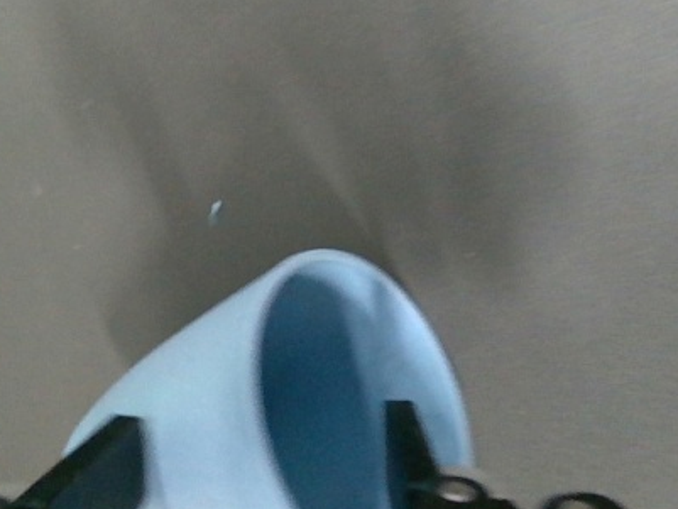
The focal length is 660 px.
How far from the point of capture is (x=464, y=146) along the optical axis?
165mm

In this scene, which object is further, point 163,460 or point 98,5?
point 98,5

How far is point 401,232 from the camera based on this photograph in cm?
17.9

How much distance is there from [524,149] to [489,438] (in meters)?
0.08

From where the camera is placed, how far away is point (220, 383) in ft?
0.45

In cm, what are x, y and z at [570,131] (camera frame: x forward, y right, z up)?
(15.5, 5.4, 2.9)

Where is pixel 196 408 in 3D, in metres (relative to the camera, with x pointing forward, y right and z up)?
(0.139, -0.030, -0.032)

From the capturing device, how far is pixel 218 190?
0.20 meters

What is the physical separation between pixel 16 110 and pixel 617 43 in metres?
0.19

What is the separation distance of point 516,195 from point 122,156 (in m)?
0.12

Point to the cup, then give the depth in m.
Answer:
(190, 428), 0.139 m

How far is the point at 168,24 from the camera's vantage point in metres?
0.18

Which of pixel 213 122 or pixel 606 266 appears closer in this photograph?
pixel 606 266

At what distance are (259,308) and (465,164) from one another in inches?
2.53

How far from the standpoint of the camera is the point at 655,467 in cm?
17.5

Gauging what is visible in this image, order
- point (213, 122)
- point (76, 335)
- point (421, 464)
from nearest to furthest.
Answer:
point (421, 464), point (213, 122), point (76, 335)

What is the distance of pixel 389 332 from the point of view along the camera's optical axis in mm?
177

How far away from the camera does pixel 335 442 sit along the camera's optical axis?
0.592 feet
